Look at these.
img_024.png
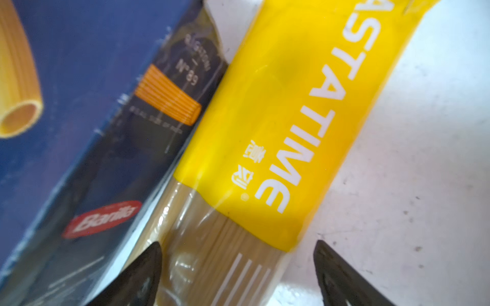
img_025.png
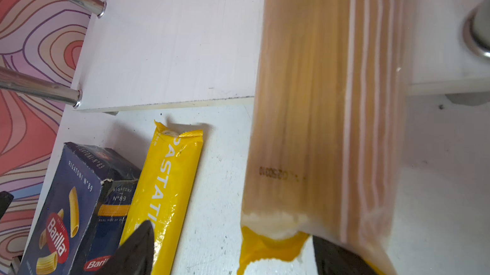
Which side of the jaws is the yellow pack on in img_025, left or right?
left
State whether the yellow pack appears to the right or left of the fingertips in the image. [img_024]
right
